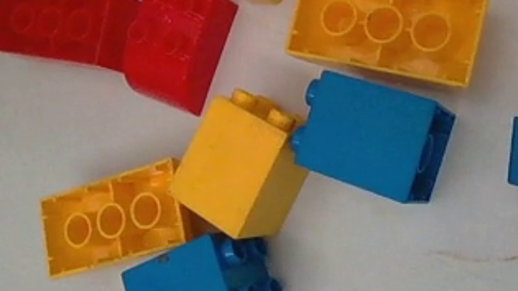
Query: Swiping on a touchscreen showing this image from the yellow square lego at pixel (237,166) straight over to the larger blue brick at pixel (375,132), would the swipe go right or left?
(A) left
(B) right
Result: B
Query: If the photo is rotated 90 degrees clockwise, which ends up farther right: the larger blue brick at pixel (375,132) or the yellow oblong brick at pixel (388,23)?
(A) the yellow oblong brick
(B) the larger blue brick
Result: A
Query: Hit the yellow oblong brick at pixel (388,23) from its right side, as seen in the image: would it move toward the picture's middle?
(A) no
(B) yes
Result: B
Query: Suppose the yellow square lego at pixel (237,166) is moved to where the larger blue brick at pixel (375,132) now sits. Which way does it go in the image, right or left?
(A) right
(B) left
Result: A
Query: If you spun the picture half a turn, which of the yellow square lego at pixel (237,166) or the yellow oblong brick at pixel (388,23) would sit higher in the frame?
(A) the yellow square lego
(B) the yellow oblong brick
Result: A
Query: Within the frame, could more equal-width items be lined up side by side to the left of the yellow oblong brick at pixel (388,23) than to its right?
(A) no
(B) yes
Result: B
